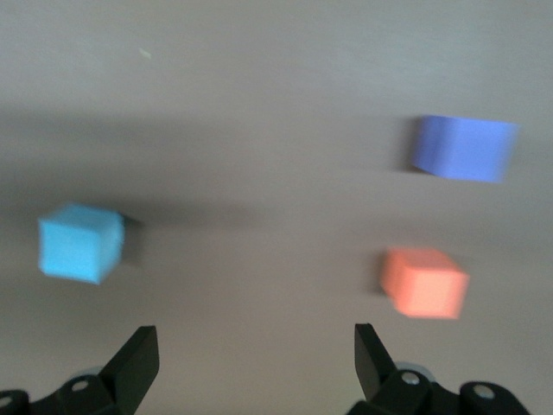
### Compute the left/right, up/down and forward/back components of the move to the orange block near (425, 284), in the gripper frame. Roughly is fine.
18 centimeters to the right; 5 centimeters down; 21 centimeters forward.

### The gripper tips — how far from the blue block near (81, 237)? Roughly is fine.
About 28 centimeters.

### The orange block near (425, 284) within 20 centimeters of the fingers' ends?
No.

